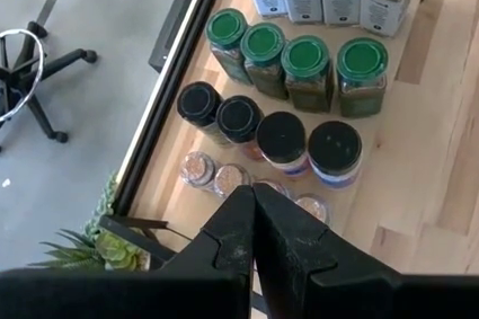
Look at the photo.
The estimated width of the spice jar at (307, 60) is 42 millimetres.
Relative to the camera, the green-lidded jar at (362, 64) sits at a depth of 325 millimetres.
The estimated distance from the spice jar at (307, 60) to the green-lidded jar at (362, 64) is 49 millimetres.
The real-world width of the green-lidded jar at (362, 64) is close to 41 millimetres.
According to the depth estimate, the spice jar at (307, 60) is 343 millimetres from the camera.
